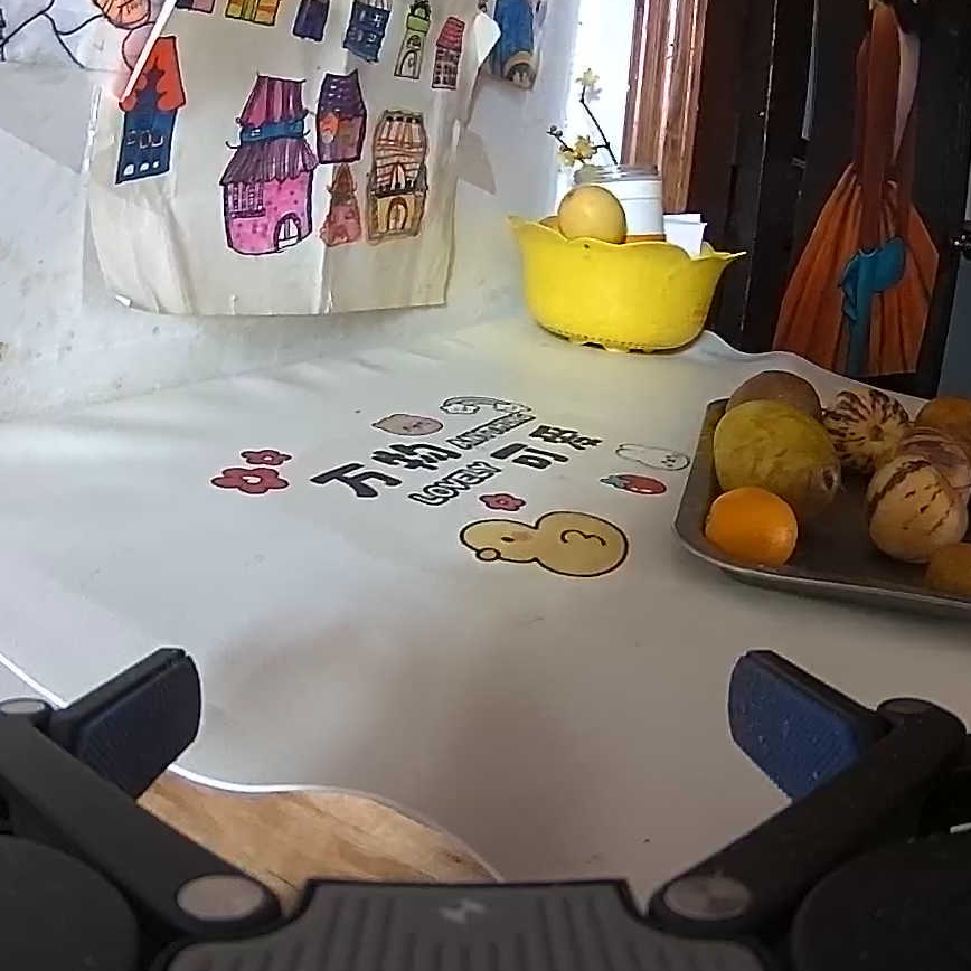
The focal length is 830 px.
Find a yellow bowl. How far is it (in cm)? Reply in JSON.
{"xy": [646, 293], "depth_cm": 67.2}
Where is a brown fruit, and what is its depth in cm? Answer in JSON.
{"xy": [913, 510], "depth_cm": 30.2}
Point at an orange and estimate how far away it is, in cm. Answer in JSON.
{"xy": [751, 526], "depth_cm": 29.2}
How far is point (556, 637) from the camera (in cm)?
24.5
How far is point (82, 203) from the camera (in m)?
0.372
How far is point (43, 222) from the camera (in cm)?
35.4
